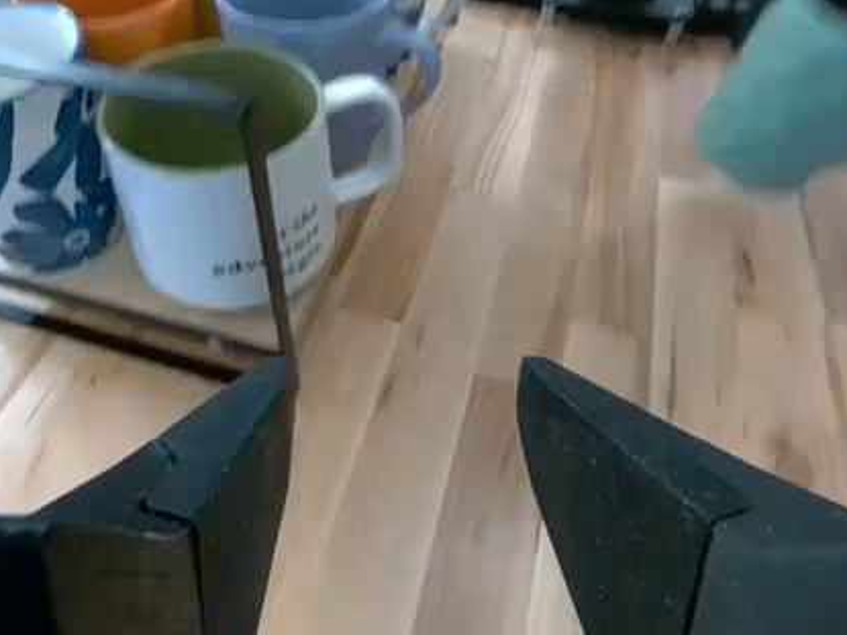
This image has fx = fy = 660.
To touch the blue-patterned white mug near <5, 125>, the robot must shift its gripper 14.7 cm to the left, 2.2 cm up and 16.4 cm forward.
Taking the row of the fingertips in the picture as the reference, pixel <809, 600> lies below it.
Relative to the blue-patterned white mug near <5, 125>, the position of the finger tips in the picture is lower.
